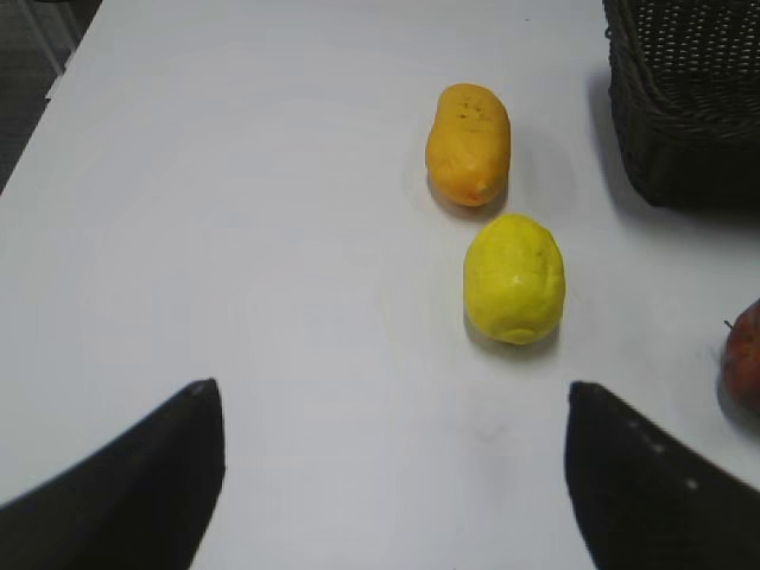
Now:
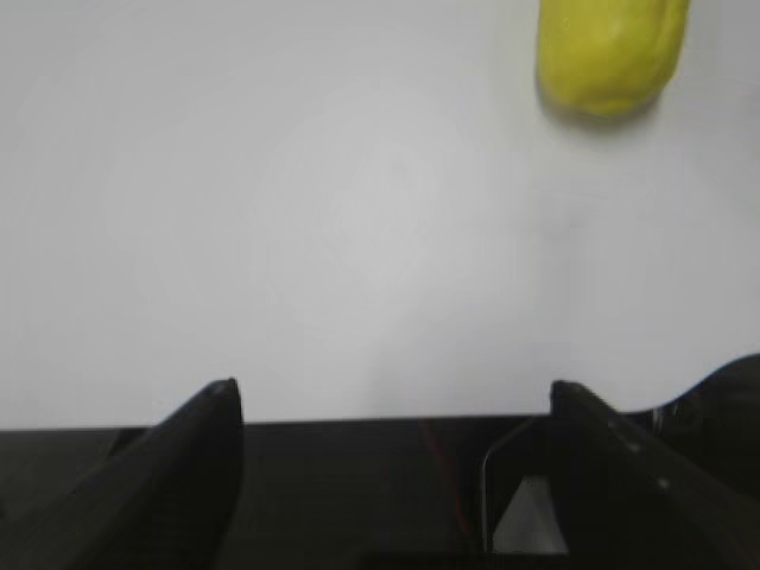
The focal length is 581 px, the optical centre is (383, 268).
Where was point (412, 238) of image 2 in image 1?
[390, 387]
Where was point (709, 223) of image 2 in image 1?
[634, 393]
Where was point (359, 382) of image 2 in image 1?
[332, 513]
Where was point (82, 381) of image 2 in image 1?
hidden
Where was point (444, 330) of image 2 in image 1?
[413, 469]
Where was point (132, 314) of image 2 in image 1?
hidden
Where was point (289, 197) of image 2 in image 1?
[289, 348]
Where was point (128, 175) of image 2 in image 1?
[157, 322]
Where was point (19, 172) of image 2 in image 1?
[63, 313]
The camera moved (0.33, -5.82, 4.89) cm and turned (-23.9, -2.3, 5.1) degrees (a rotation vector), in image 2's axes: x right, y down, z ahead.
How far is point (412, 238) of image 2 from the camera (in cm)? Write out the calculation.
Match in image 1: (390, 387)
Lens distortion: small
Without the rotation = (390, 387) rotated by (23.9, 2.3, -5.1) degrees = (413, 139)
Parallax in y = 139 - 238 = -99 px
Pixels from centre = 139 - 268 = -129 px
Depth = (focal length × move down - pixels from centre × move ahead) / parallax = (581 × (-5.82) - (-129) × 4.89) / (-99) = (-3381.42 - (-630.81)) / (-99) = -2750.61 / (-99) = 27.8 cm
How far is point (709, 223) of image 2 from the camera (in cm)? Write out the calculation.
Match in image 1: (634, 393)
Lens distortion: small
Without the rotation = (634, 393) rotated by (23.9, 2.3, -5.1) degrees = (664, 123)
Parallax in y = 123 - 223 = -100 px
Pixels from centre = 123 - 268 = -145 px
Depth = (focal length × move down - pixels from centre × move ahead) / parallax = (581 × (-5.82) - (-145) × 4.89) / (-100) = (-3381.42 - (-709.05)) / (-100) = -2672.37 / (-100) = 26.7 cm
